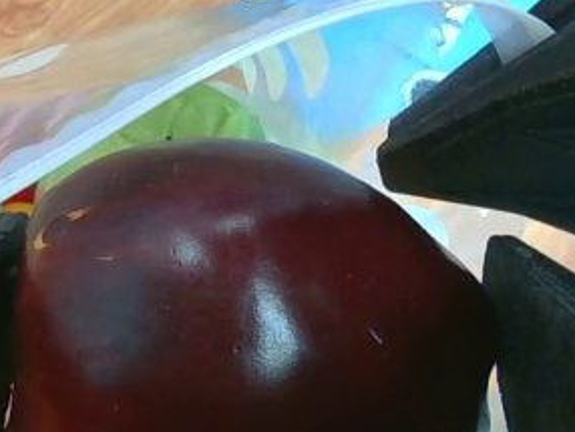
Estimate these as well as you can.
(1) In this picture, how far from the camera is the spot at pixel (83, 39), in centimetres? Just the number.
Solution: 35.8
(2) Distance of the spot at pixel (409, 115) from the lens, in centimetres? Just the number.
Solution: 15.7
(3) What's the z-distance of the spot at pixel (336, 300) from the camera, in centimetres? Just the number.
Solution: 11.2
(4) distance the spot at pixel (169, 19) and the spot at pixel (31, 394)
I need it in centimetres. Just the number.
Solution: 30.0
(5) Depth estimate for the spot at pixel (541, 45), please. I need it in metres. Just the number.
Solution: 0.127
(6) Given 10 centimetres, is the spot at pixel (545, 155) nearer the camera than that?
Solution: No.
